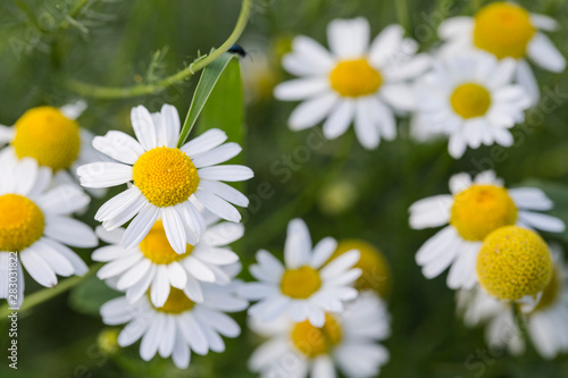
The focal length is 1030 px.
1. Does a 4 cm opening suffice to grasp the flower head at x=166, y=179 across its width? Reply YES or NO.
YES
2. At what distance from the camera does the yellow pollen disc at x=514, y=263 appear (cm)? Round it. Tell me briefly.
About 13 cm.
3. Range to the green leaf at x=203, y=93 (cm)? Round it. Tell me briefly.
I'd estimate 13 cm.
